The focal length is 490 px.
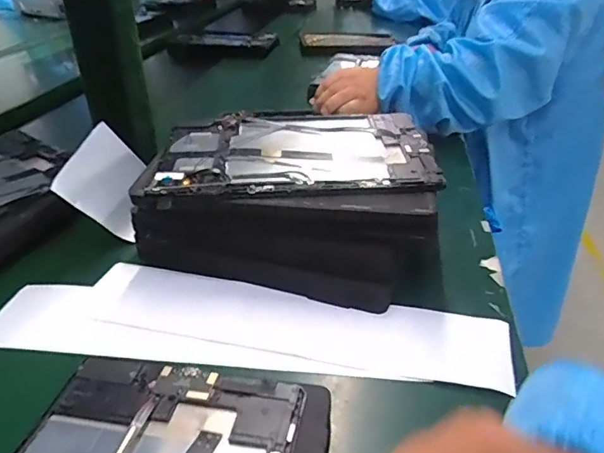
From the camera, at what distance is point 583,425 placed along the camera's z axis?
210mm

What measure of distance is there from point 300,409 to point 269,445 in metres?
0.029

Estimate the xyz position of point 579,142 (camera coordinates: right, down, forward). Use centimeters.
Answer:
(46.3, -14.0, 79.4)

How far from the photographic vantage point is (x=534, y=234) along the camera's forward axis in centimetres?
84.5

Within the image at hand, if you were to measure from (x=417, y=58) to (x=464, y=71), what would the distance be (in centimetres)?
7.1

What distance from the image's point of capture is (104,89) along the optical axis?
0.452 m

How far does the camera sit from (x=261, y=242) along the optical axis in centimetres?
42.2

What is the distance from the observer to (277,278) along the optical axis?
428mm

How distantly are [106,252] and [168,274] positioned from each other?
0.076m

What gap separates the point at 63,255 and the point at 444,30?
2.748 feet

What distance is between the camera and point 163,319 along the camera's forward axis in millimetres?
402

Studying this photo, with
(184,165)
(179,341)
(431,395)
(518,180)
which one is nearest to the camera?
(431,395)

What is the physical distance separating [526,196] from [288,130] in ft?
1.710

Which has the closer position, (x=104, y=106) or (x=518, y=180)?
(x=104, y=106)

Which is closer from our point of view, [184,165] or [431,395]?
[431,395]

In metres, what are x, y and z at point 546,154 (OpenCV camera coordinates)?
(0.405, -0.119, 0.793)

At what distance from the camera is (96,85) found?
451 millimetres

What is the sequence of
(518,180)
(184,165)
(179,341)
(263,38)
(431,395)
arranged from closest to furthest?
(431,395), (179,341), (184,165), (518,180), (263,38)

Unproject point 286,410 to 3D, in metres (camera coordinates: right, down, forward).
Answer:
(-0.009, 0.110, 0.298)

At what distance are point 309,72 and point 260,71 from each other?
0.483 ft

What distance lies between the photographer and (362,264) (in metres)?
0.404

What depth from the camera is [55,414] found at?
30.1 centimetres

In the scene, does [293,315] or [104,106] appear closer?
[293,315]
